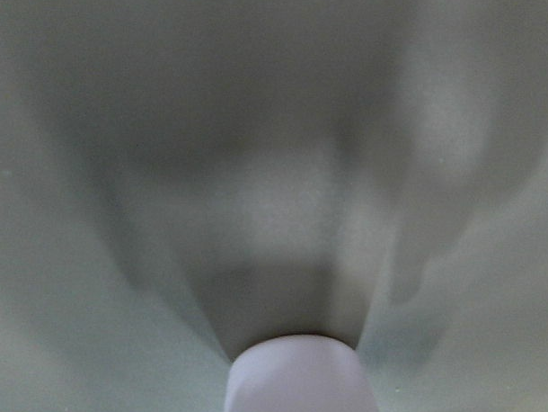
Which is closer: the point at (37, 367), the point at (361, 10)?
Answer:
I'd say the point at (361, 10).
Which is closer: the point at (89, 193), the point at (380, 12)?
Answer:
I'd say the point at (380, 12).
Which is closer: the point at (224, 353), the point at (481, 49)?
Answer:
I'd say the point at (481, 49).
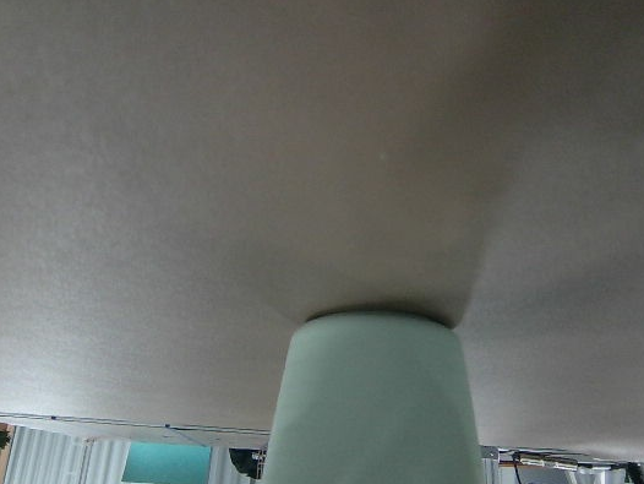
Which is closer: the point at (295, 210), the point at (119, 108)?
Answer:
I'd say the point at (119, 108).
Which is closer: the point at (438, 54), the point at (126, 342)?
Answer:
I'd say the point at (438, 54).
